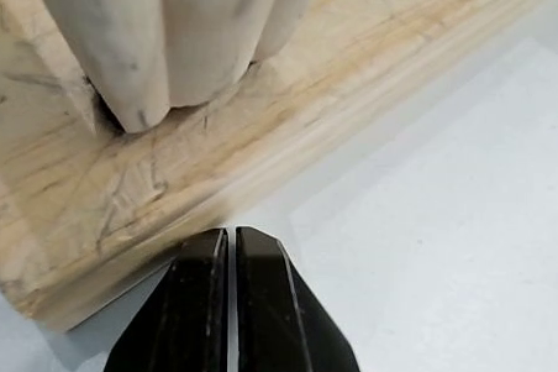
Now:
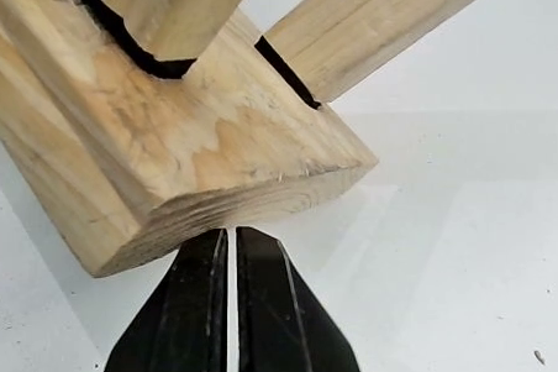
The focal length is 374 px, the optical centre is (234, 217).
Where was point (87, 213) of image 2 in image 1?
moved
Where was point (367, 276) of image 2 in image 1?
[543, 364]
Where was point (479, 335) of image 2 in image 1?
out of view
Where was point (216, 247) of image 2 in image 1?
on the gripper
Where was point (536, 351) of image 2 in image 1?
out of view
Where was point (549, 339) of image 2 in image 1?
out of view
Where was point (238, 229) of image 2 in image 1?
on the gripper
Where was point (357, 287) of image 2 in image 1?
out of view
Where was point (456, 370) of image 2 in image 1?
out of view
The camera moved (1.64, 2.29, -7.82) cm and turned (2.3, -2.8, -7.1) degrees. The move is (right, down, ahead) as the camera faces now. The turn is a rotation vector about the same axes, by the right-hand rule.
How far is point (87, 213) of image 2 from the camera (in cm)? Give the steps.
Match in image 1: it moved, so can't triangulate
Estimated depth ≈ 6.9 cm
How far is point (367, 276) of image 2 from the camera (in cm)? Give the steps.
Match in image 1: (543, 364)
Lens distortion: small
Without the rotation = (543, 364) rotated by (-2.3, 2.8, 7.1) degrees = (558, 429)
Parallax in x = 558 - 367 = 191 px
Pixels from centre = 558 - 234 = 324 px
Depth = (focal length × move right - pixels from centre × move ahead) / parallax = (374 × 1.64 - 324 × (-7.82)) / 191 = (613.36 - (-2533.68)) / 191 = 3147.04 / 191 = 16.5 cm
